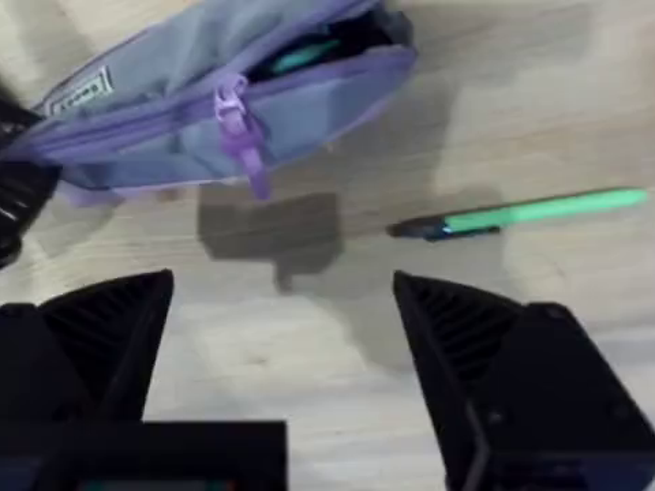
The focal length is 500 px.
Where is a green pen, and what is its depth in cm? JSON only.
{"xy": [530, 212], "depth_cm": 29.5}
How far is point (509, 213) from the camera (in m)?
0.297
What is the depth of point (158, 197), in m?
0.326
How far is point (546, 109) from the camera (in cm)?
28.7
